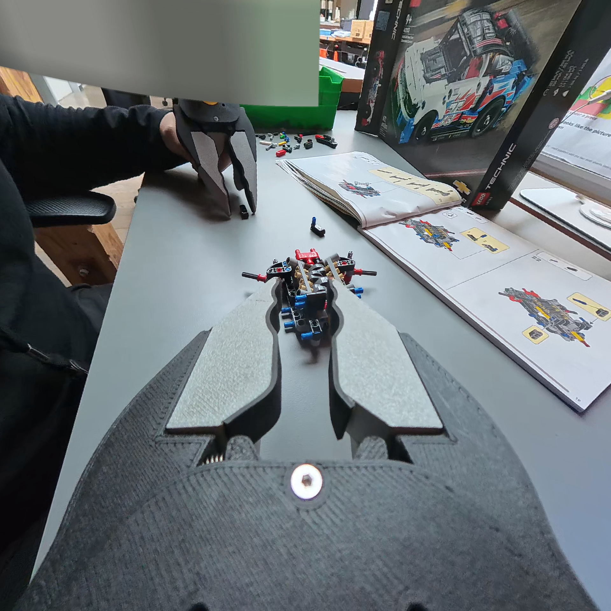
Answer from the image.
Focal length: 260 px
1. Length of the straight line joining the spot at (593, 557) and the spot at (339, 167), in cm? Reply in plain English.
Measured in 3D, the distance from the spot at (593, 557) to the spot at (339, 167) is 52.7 centimeters.
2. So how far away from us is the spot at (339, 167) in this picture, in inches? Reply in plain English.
The spot at (339, 167) appears at a camera distance of 18.9 inches.
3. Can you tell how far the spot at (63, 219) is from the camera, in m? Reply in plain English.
From the viewpoint of this photo, the spot at (63, 219) is 0.342 meters away.
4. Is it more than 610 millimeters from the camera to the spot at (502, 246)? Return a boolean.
false
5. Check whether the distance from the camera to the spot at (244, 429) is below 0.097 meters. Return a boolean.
true
